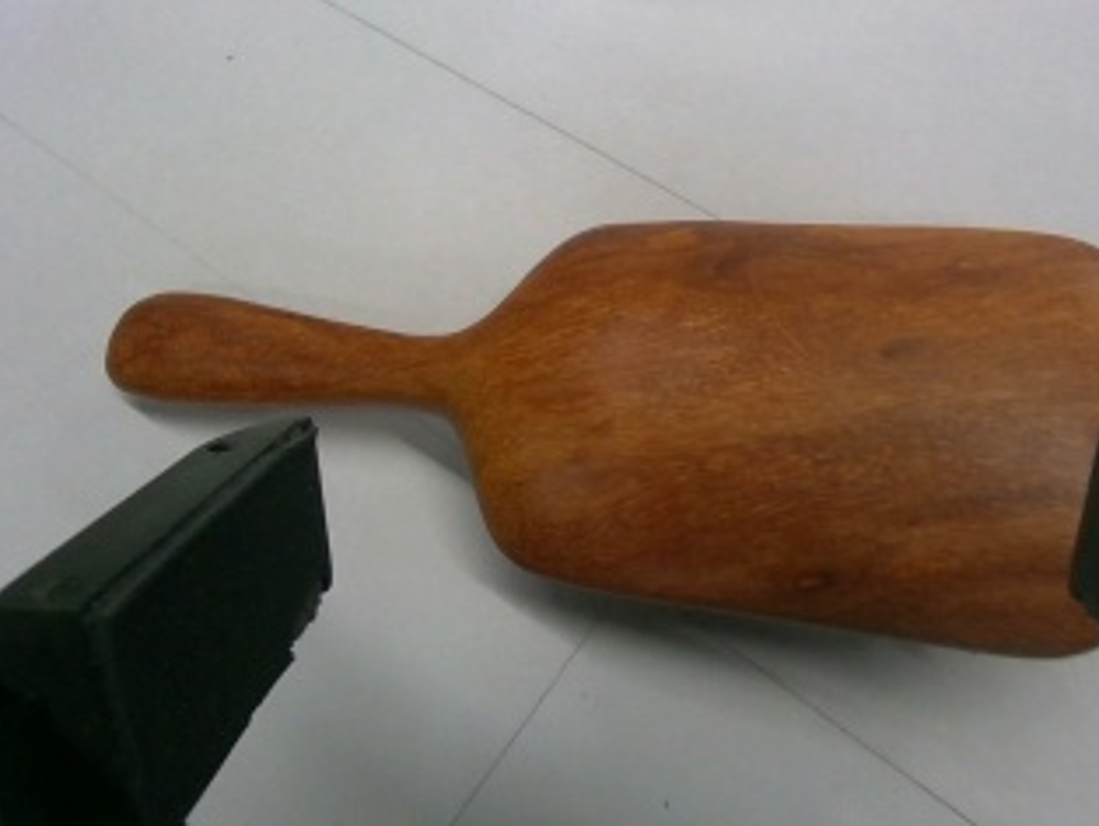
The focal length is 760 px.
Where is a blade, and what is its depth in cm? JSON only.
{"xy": [796, 421], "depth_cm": 14.1}
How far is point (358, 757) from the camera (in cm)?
17.2
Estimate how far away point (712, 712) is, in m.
0.170
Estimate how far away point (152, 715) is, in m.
0.061
